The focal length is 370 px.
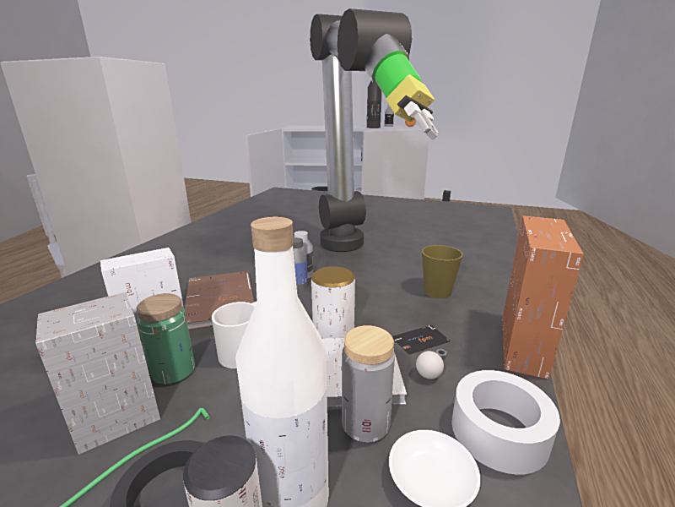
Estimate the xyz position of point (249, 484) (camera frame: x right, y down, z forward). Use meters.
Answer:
(-0.065, 0.169, 0.272)

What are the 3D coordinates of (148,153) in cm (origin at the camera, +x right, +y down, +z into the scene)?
(-72.5, -38.4, 142.4)

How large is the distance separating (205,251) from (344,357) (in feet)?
2.319

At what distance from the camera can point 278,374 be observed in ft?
0.927

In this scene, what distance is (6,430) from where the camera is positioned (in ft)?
1.535

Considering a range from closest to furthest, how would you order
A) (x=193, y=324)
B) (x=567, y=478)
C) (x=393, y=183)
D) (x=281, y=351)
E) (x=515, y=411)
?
(x=281, y=351), (x=567, y=478), (x=515, y=411), (x=193, y=324), (x=393, y=183)

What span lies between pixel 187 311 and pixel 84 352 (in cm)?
29.7

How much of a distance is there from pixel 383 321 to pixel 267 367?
1.426 feet

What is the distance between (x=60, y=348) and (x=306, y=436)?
0.280m

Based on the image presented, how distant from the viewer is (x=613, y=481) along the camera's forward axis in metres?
1.285

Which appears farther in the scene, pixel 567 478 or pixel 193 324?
pixel 193 324

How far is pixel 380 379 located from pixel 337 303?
0.210 meters

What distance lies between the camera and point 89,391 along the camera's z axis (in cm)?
41.9

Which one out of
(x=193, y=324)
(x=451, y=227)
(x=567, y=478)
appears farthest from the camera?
(x=451, y=227)

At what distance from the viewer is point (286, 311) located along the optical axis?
0.285 m

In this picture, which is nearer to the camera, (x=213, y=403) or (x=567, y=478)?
(x=567, y=478)

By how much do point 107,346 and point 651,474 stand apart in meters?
1.767

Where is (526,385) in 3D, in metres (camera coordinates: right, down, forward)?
(0.240, 0.168, 0.471)

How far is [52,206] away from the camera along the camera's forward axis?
1.549m

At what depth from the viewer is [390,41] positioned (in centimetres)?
61.9

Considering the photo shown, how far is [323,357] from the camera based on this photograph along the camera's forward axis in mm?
308

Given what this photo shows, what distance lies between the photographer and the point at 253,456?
28.5 centimetres
